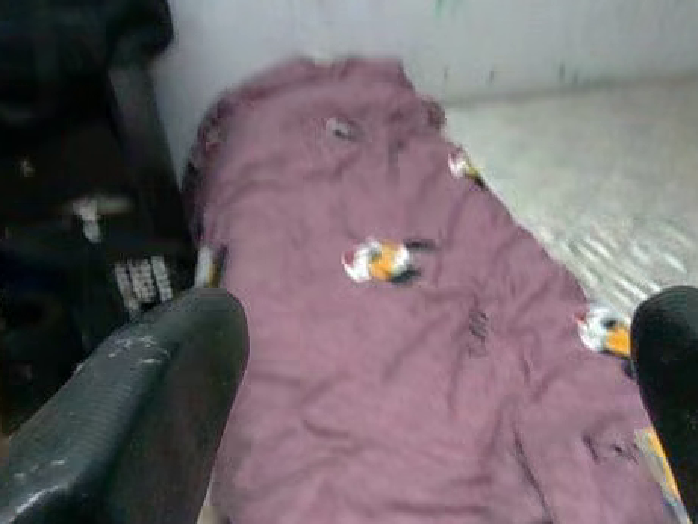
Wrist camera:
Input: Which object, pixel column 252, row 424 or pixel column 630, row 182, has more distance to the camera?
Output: Pixel column 630, row 182.
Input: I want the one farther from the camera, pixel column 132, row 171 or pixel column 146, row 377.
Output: Pixel column 132, row 171.
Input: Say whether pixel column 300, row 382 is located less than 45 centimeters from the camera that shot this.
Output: No.
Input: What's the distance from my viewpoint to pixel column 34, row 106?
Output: 96.3 centimeters.
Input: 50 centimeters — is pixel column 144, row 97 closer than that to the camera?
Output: No.
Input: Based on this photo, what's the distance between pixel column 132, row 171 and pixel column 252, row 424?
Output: 60.2 centimeters.
